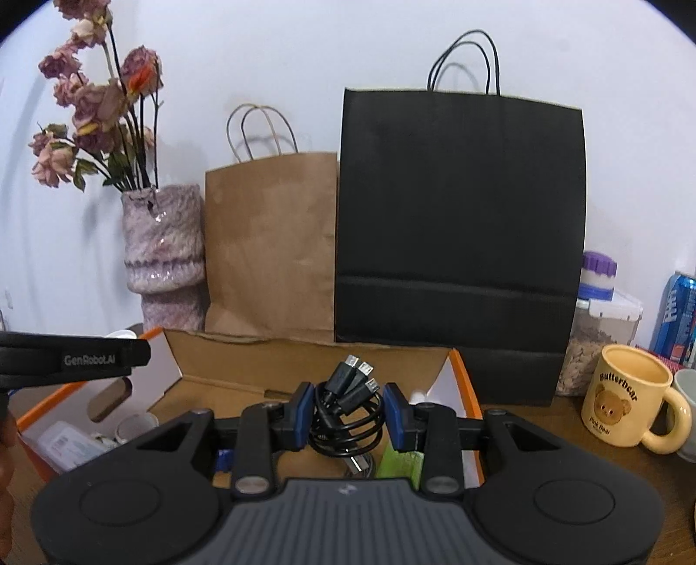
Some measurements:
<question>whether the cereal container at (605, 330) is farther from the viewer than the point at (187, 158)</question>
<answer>No.</answer>
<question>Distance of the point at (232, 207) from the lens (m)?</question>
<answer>About 0.397 m.</answer>
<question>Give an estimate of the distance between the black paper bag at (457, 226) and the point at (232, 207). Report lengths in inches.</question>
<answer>About 11.4 in.</answer>
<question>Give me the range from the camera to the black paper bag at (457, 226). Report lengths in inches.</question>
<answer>About 11.3 in.</answer>
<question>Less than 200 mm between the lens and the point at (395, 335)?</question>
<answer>No.</answer>
